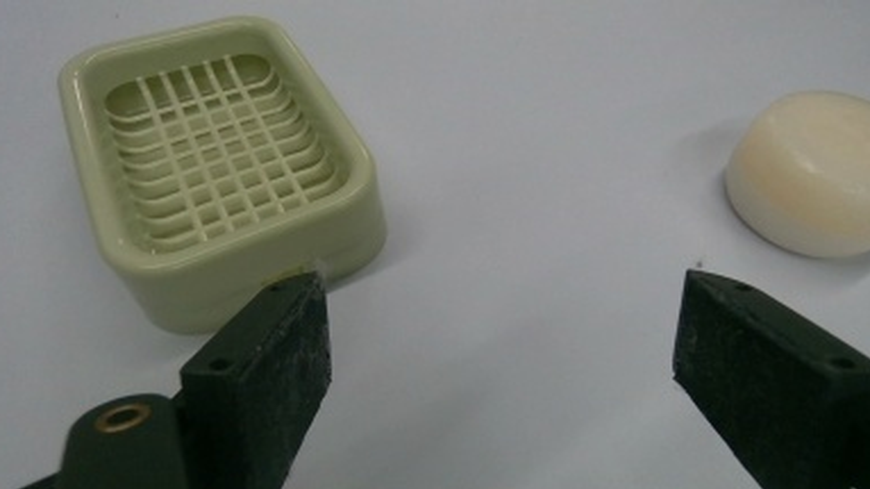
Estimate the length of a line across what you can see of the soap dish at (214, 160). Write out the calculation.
Actual size ≈ 8.4 cm
Opposite edges: (89, 207), (354, 134)
Size in pixels = sqrt((354 - 89)^2 + (207 - 134)^2) = 275 px
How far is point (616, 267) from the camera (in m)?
0.18
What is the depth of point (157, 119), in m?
0.19
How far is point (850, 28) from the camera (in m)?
0.29
